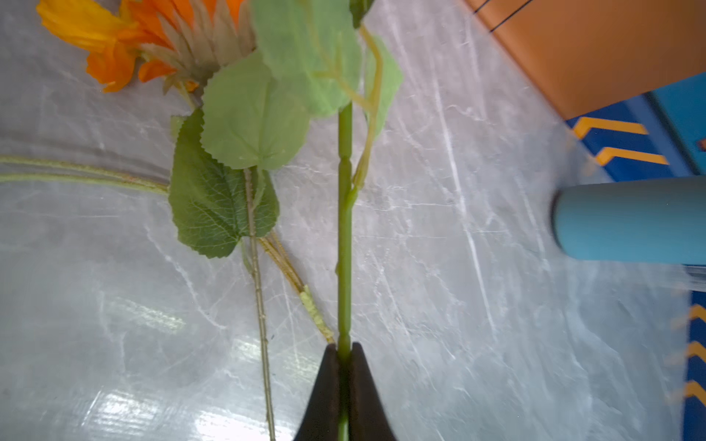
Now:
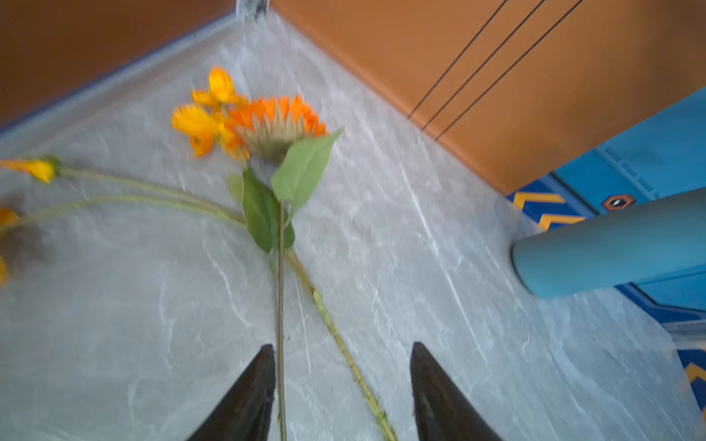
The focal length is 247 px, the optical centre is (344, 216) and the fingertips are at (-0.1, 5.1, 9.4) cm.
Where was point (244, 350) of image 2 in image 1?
[218, 355]
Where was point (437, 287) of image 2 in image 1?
[456, 255]
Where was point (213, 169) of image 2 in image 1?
[144, 110]
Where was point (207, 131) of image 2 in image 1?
[110, 39]
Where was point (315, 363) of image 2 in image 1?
[304, 359]
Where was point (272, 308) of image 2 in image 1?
[251, 305]
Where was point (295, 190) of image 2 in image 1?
[261, 151]
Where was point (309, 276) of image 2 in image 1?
[296, 263]
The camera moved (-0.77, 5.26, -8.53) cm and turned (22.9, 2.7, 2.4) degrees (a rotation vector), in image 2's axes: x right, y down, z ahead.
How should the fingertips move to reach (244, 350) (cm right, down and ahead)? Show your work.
In image 1: (218, 355)
Lens distortion: small
Without the rotation = (218, 355) rotated by (-22.9, -2.7, -2.4) degrees = (154, 554)
Shift in y = 554 - 350 = 204 px
Pixels from centre = 554 - 216 = 338 px
Depth = (focal length * move down - pixels from centre * move ahead) / shift = (247 * 5.26 - 338 * (-8.53)) / 204 = (1299.22 - (-2883.14)) / 204 = 4182.36 / 204 = 20.5 cm
Right of the camera ~ -8.3 cm
Down from the camera ~ 10.4 cm
From the fingertips = (right, down, depth) - fingertips = (-8.3, 10.4, 20.5) - (-0.1, 5.1, 9.4) = (-8.2, 5.3, 11.1) cm
Between the fingers? no
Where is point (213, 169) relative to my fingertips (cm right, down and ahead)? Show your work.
In image 1: (144, 110)
Lens distortion: small
Without the rotation = (144, 110) rotated by (-22.9, -2.7, -2.4) degrees = (139, 221)
Shift in x = 139 - 213 = -74 px
Pixels from centre = 139 - 344 = -205 px
Depth = (focal length * move right - pixels from centre * move ahead) / shift = (247 * (-0.77) - (-205) * (-8.53)) / (-74) = (-190.19 - 1748.65) / (-74) = -1938.84 / (-74) = 26.2 cm
Right of the camera ~ -13.8 cm
Down from the camera ~ -4.6 cm
From the fingertips = (right, down, depth) - fingertips = (-13.8, -4.6, 26.2) - (-0.1, 5.1, 9.4) = (-13.7, -9.7, 16.8) cm
Between the fingers? no
